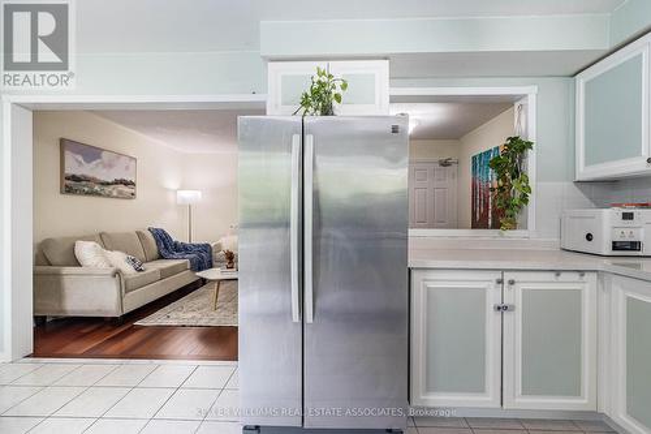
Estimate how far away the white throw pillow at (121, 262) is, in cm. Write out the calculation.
Endpoints: (105, 256), (138, 270)
True size ≈ 41.0 cm
Apparent size = √((138 − 105)² + (270 − 256)²) = 36 px
Focal length ≈ 340 px
Distance = focal length × true size / apparent size = 340 × 41.0 / 36 = 387.2 cm
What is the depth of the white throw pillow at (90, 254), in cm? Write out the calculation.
Endpoints: (74, 255), (106, 255)
True size ≈ 35.2 cm
Apparent size = 106 − 74 = 32 px
Distance = focal length × true size / apparent size = 340 × 35.2 / 32 = 374.0 cm
